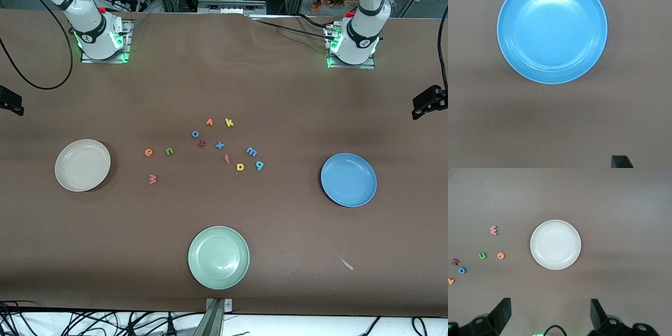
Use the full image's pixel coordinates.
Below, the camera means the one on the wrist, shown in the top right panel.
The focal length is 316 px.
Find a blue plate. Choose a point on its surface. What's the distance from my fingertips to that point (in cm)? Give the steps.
Where the fingertips would meet: at (519, 163), depth ≈ 16.4 cm
Blue plate: at (551, 28), depth ≈ 57.9 cm
Ahead = object depth - fingertip depth = 57.9 - 16.4 = 41.5 cm
Right of the fingertips ≈ 3.3 cm
Down from the fingertips ≈ -9.0 cm
Straight-line distance = √(ahead² + right² + down²) = √(41.5² + 3.3² + (-9.0)²) = 42.6 cm
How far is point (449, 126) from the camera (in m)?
0.61
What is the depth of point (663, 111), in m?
0.61
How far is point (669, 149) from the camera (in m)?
0.62
